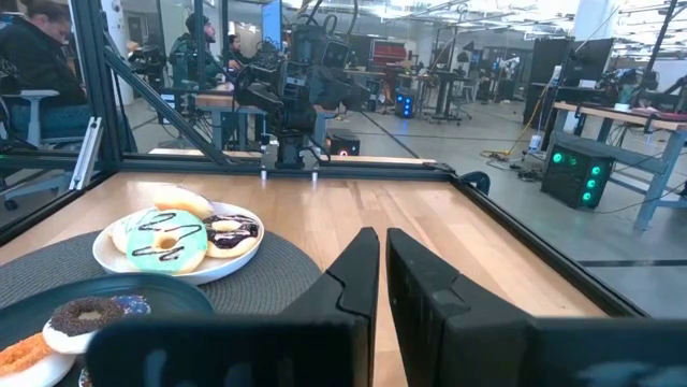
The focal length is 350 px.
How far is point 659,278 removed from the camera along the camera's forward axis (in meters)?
2.115

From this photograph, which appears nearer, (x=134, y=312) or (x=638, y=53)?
(x=134, y=312)

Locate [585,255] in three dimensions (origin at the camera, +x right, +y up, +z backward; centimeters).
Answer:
(162.7, -41.0, -232.3)

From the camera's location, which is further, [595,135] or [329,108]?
[595,135]

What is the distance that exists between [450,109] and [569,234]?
8.960 ft

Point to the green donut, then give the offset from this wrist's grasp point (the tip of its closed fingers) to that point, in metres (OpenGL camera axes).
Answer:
[166,239], offset (-0.207, -0.031, -0.276)

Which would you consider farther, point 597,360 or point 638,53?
point 638,53

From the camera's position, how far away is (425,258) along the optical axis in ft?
0.274

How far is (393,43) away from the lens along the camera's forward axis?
4629 millimetres

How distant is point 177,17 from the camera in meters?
3.253

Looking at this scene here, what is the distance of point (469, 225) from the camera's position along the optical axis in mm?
596

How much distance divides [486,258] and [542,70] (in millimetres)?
4671

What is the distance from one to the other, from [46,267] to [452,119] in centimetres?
499.8

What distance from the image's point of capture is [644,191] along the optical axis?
10.004 feet

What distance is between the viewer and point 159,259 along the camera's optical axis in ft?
1.206

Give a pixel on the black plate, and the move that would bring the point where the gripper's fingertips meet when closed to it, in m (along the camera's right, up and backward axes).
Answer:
[150, 289], offset (-0.202, -0.076, -0.234)

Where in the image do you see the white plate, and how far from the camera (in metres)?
(107, 258), 0.384 metres

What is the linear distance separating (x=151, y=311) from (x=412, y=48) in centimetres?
491.9

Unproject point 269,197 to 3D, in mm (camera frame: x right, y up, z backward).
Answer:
(-135, -6, -640)

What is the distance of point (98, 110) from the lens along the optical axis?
64.4 centimetres
